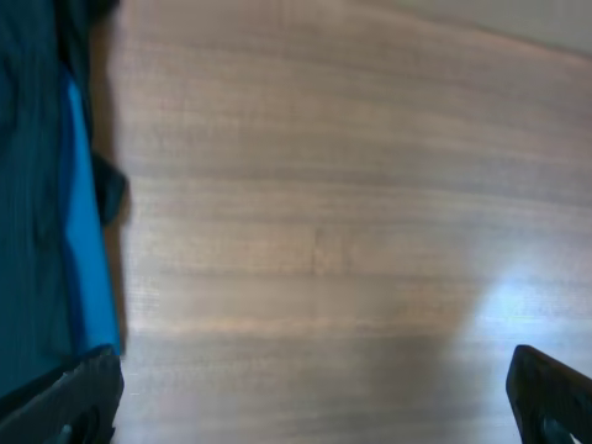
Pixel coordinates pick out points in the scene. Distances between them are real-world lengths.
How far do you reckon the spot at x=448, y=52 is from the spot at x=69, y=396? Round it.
21 inches
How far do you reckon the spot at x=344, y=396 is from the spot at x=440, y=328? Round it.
5 inches
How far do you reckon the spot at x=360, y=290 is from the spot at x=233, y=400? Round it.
6 inches
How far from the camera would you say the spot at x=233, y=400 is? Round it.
13 inches
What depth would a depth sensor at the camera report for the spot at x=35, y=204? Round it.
11 inches
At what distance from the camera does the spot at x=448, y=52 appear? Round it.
19 inches
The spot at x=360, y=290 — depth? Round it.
15 inches
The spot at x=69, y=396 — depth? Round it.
3 inches
